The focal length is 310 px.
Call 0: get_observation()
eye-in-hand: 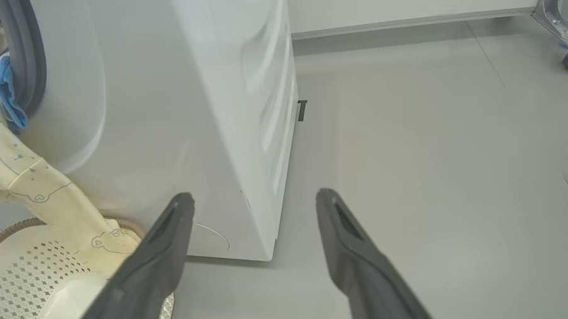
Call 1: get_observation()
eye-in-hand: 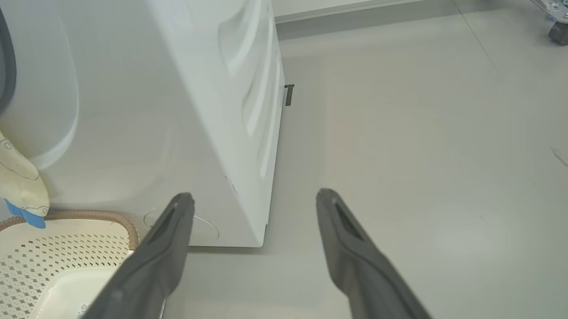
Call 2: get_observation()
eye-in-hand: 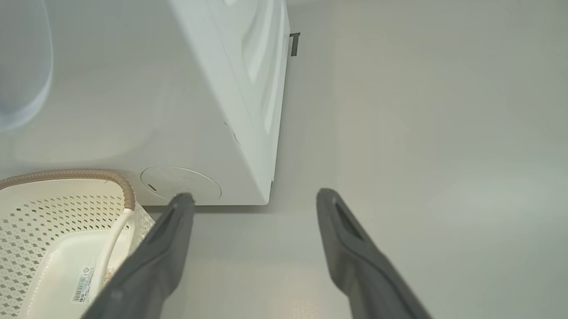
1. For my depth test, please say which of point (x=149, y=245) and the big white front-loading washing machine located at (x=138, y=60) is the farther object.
the big white front-loading washing machine located at (x=138, y=60)
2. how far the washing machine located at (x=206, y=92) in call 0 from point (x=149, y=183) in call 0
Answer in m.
around 0.161 m
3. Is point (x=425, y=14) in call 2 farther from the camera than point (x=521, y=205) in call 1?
yes
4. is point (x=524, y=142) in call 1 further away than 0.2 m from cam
yes
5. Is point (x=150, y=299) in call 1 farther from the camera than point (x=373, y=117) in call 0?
no
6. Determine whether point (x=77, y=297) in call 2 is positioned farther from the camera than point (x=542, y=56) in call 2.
no
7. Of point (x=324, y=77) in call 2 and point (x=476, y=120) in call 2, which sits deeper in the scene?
point (x=324, y=77) in call 2
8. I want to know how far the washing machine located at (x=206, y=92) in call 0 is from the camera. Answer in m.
around 0.240 m
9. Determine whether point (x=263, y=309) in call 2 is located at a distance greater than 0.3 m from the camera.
yes
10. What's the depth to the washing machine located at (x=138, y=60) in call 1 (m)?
around 0.219 m
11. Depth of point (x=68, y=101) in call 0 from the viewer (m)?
around 0.289 m
